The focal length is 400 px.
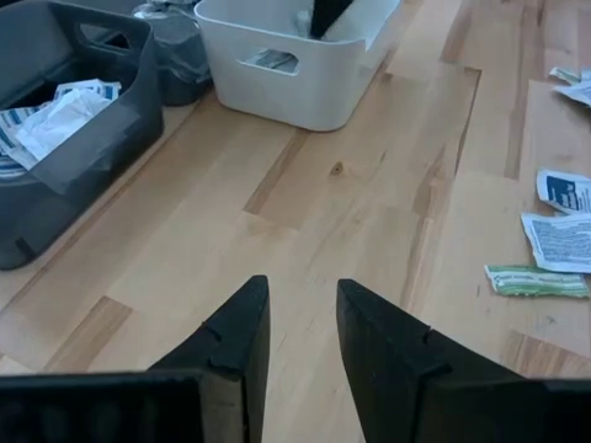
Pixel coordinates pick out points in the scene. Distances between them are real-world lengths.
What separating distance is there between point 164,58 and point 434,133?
25.0cm

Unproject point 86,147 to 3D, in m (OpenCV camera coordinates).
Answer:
(-0.150, -0.053, 0.276)

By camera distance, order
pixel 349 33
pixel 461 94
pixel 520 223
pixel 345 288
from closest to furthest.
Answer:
pixel 345 288
pixel 520 223
pixel 461 94
pixel 349 33

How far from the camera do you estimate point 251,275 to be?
0.263 metres

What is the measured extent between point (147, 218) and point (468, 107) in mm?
305

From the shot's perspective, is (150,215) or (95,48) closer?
(150,215)

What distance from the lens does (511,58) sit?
17.33 inches

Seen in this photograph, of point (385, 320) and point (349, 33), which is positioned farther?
point (349, 33)

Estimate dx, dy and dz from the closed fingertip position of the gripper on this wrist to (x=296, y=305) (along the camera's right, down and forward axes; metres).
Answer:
(-0.003, 0.033, 0.140)

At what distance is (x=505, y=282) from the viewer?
262mm

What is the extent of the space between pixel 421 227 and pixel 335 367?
0.122m

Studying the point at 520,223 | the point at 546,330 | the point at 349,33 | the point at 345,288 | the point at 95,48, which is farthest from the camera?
the point at 349,33

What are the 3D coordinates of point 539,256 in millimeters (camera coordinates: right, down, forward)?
(161, 23, 272)

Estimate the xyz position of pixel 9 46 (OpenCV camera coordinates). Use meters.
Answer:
(-0.246, -0.151, 0.326)

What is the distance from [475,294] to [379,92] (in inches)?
8.80

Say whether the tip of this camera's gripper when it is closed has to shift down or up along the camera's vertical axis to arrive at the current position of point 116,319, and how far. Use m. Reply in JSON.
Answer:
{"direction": "down", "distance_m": 0.041}

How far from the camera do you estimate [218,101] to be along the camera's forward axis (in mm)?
384

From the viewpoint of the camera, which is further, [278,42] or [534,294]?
[278,42]

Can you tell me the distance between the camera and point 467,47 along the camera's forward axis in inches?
17.84

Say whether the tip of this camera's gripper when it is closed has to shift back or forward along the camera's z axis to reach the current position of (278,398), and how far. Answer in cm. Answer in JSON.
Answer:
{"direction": "forward", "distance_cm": 10.6}

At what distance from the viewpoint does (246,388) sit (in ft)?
0.213

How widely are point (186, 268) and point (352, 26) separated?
1.123 feet

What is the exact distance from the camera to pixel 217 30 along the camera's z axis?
0.312m

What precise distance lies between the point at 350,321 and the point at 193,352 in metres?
0.040

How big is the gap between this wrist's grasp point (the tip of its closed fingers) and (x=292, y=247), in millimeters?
168

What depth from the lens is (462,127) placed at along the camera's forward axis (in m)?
0.363

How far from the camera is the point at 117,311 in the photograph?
0.802 feet
